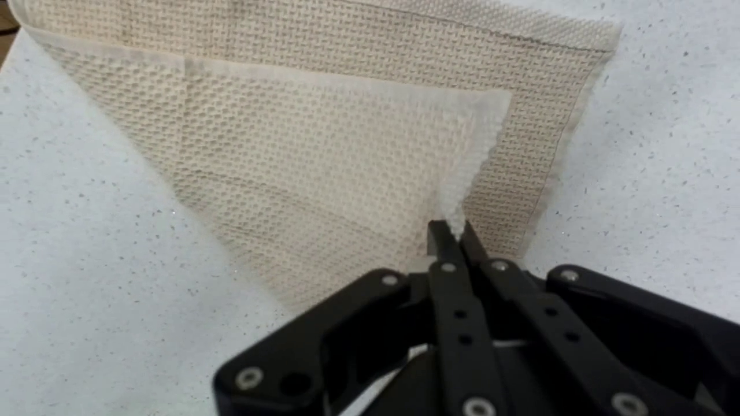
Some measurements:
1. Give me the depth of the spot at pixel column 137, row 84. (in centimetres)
25.6
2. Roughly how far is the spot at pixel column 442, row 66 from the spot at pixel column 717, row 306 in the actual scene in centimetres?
28.4
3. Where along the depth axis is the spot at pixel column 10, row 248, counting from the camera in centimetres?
30.4
